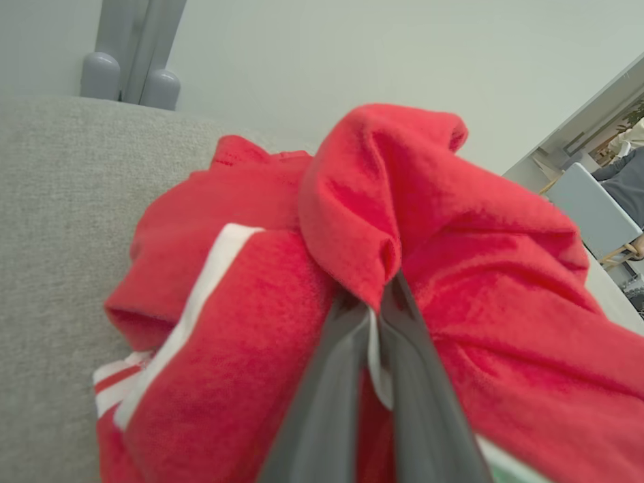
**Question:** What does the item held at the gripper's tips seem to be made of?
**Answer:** It seems to be made of a soft, fuzzy fabric.

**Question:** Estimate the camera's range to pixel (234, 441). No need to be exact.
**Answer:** 82 mm

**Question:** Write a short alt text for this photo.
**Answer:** A gripper pinches a crumpled red cloth item with white stripes above a grey surface.

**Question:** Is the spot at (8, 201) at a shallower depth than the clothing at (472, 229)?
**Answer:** No

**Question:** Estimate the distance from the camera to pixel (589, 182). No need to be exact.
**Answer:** 2057 mm

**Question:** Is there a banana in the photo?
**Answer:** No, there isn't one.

